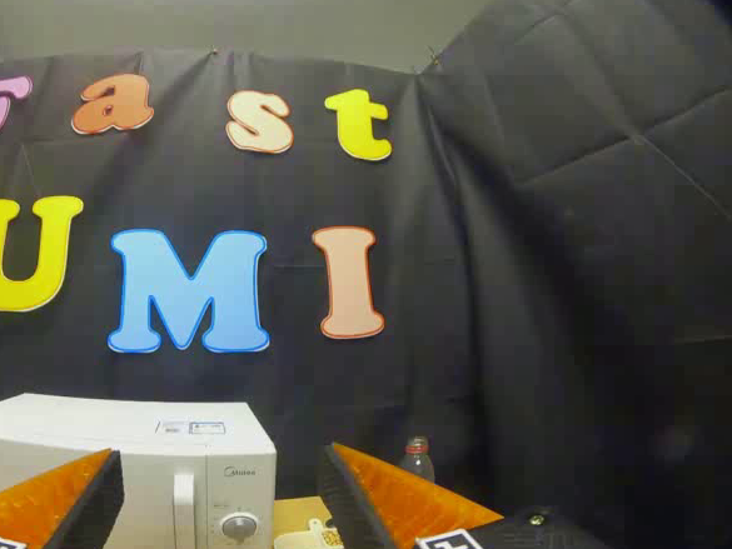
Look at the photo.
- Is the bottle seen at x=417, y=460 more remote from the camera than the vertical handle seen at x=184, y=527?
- yes
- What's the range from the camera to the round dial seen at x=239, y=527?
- approximately 0.324 m
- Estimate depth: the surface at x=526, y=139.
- approximately 0.811 m
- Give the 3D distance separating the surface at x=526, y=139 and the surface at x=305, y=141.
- approximately 0.539 m
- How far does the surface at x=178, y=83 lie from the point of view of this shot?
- approximately 0.887 m
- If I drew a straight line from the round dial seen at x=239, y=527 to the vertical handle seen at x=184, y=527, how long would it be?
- approximately 0.056 m
